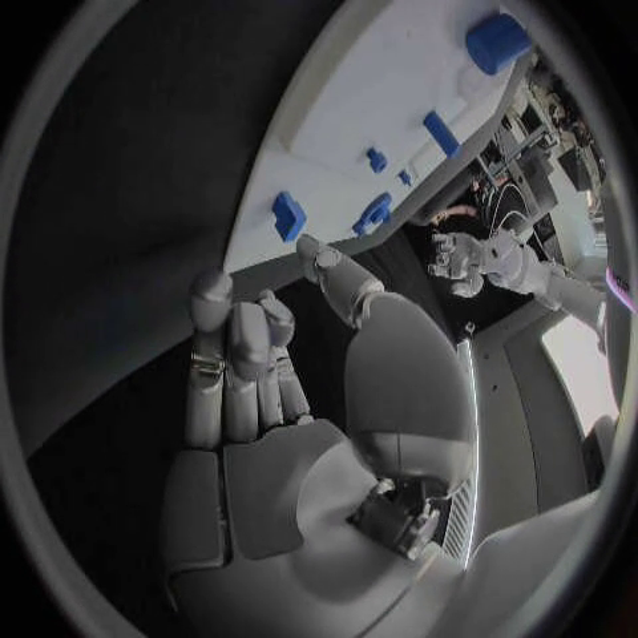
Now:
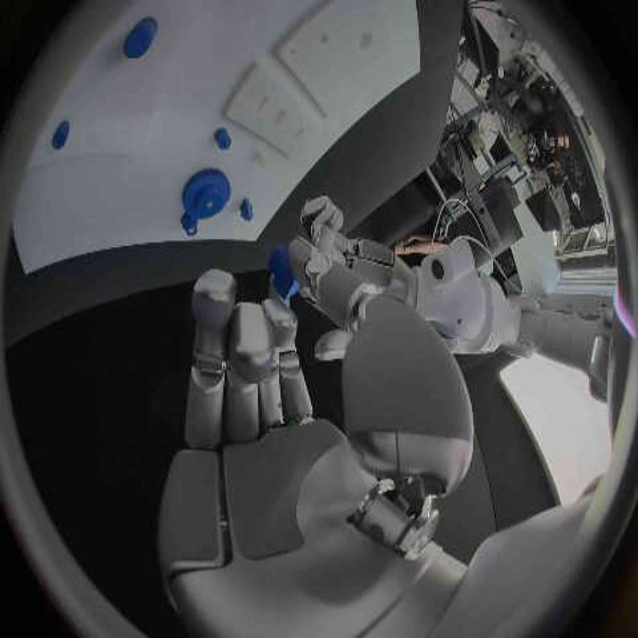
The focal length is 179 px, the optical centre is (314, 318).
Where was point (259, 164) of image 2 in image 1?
[403, 186]
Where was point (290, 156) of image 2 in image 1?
[418, 179]
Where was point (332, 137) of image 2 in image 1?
[439, 163]
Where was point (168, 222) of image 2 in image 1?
[346, 227]
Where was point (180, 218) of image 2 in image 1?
[352, 224]
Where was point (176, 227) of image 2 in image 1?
[346, 230]
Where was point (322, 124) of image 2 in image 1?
[439, 159]
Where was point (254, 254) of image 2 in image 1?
[360, 242]
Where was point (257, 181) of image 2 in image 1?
[396, 196]
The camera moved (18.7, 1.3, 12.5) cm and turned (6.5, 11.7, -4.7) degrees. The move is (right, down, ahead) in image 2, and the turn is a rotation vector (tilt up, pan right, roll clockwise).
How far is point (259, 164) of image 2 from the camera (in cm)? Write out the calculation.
Same point in image 1: (403, 186)
Lens distortion: too large to triangulate
Depth: about 19.3 cm
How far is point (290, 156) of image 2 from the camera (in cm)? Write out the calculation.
Same point in image 1: (418, 179)
Lens distortion: too large to triangulate
Depth: about 20.7 cm
